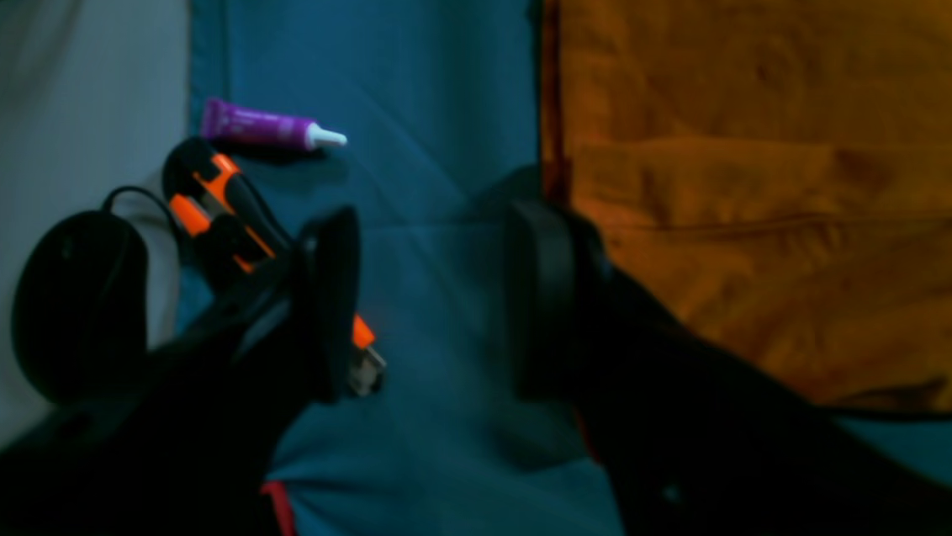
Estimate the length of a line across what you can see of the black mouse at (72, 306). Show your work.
Real size ≈ 6.6 cm
Edges: (13, 306), (145, 307)
Size in the image = √((145 - 13)² + (307 - 306)²) = 132 px
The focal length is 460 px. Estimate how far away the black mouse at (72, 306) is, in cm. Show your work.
Distance = focal length · real size / size in the image = 460 · 6.6 / 132 = 23.0 cm
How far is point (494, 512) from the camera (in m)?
0.21
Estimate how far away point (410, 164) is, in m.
0.22
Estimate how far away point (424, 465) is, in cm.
21.5
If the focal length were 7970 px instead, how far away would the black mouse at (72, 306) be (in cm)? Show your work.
Distance = focal length · real size / size in the image = 7970 · 6.6 / 132 = 398.5 cm
